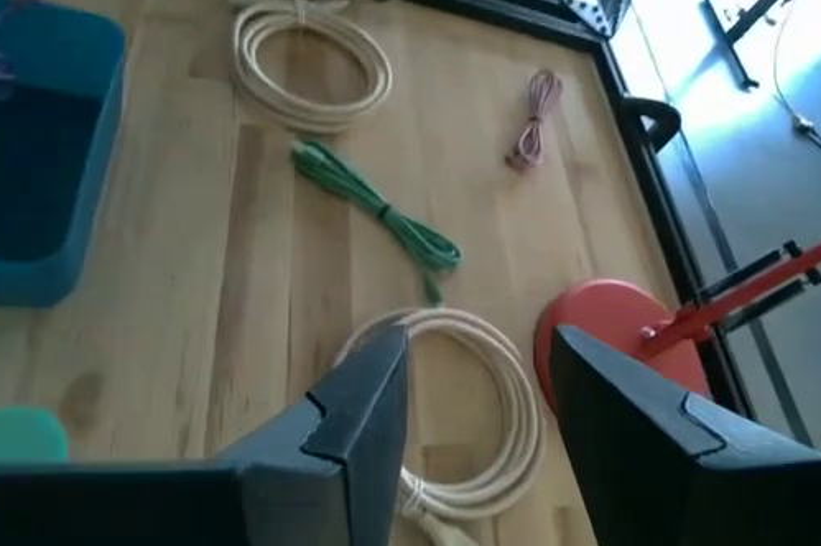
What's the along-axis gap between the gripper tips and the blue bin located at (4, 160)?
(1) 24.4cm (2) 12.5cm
1
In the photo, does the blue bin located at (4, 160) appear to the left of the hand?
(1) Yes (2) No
1
